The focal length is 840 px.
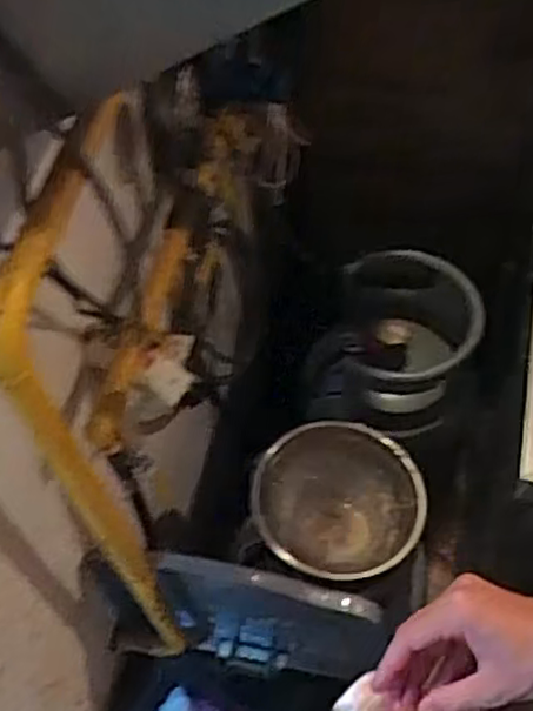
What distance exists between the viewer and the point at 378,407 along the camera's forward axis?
1267 mm

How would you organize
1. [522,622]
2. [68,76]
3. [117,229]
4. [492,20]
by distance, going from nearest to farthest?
[522,622] → [117,229] → [68,76] → [492,20]

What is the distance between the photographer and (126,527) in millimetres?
836

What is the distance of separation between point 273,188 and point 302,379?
34.8 cm

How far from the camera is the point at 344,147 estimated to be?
48.92 inches

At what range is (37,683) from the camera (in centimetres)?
88.7

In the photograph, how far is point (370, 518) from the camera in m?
1.112

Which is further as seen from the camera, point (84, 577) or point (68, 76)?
point (84, 577)

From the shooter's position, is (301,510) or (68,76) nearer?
(68,76)

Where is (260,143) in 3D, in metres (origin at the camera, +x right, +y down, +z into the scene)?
(-0.007, -0.275, 1.105)

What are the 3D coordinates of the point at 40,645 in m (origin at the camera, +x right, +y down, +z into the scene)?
(-0.236, 0.304, 0.869)

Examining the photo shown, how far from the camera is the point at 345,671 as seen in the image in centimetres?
113.7

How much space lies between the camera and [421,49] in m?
1.105

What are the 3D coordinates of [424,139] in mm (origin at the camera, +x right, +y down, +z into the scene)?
(241, -330, 1293)

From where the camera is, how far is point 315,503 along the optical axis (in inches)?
44.01

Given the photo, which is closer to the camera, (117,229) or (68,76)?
(117,229)

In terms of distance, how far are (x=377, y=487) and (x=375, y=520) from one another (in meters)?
0.049

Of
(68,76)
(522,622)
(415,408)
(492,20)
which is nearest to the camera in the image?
(522,622)

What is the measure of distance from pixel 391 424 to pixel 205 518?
1.442 ft

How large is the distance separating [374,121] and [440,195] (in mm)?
251

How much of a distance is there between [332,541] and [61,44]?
709 mm

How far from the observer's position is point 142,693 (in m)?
1.104

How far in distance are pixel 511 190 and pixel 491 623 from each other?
1.046 m
